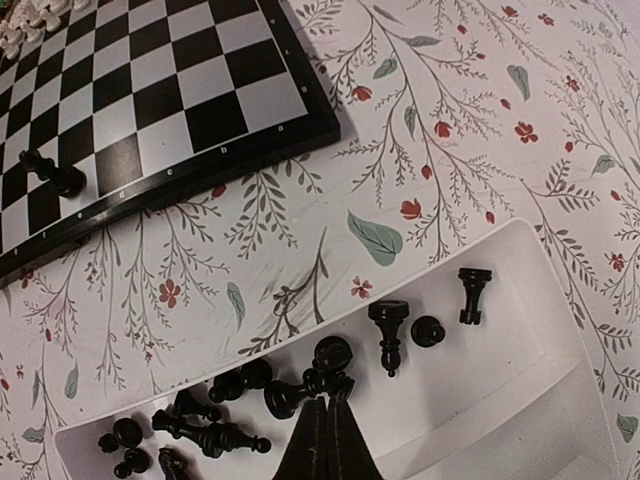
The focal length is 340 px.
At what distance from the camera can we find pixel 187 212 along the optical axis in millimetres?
179

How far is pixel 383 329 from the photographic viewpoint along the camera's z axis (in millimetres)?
152

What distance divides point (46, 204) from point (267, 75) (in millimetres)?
159

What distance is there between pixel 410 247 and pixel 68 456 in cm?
21.6

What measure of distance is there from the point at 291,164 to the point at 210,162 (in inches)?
1.73

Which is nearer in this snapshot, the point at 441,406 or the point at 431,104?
the point at 441,406

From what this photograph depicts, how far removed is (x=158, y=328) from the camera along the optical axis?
16.6 cm

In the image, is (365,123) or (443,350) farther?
(365,123)

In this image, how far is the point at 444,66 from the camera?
0.646ft

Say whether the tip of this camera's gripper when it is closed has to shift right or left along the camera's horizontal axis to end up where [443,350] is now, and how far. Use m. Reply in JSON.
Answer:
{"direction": "right", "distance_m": 0.060}

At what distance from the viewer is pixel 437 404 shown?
153mm

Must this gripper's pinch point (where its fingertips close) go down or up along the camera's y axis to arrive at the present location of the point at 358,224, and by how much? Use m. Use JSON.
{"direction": "up", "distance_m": 0.059}

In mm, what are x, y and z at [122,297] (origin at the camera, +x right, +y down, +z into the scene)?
(-113, 34, 170)

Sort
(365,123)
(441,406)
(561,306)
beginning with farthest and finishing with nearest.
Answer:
1. (365,123)
2. (441,406)
3. (561,306)

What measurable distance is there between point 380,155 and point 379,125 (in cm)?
2.0

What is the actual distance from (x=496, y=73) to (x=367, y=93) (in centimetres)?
9.7

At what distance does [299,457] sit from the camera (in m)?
0.063

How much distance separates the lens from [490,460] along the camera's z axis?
0.472 ft

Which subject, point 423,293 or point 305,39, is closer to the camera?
point 423,293

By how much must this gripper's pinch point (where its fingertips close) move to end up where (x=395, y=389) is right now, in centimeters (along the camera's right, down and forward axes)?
(3.5, 2.3, 6.3)

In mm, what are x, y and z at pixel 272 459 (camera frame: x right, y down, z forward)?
(-25, 113, 147)

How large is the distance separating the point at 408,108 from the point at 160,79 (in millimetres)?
154

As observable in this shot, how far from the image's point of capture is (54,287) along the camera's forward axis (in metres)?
0.171

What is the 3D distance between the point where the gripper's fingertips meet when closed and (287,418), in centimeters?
5.9

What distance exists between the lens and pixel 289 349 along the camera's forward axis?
163mm

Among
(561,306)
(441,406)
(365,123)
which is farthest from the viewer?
(365,123)

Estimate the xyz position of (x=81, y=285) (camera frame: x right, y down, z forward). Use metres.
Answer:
(-0.146, 0.029, 0.171)
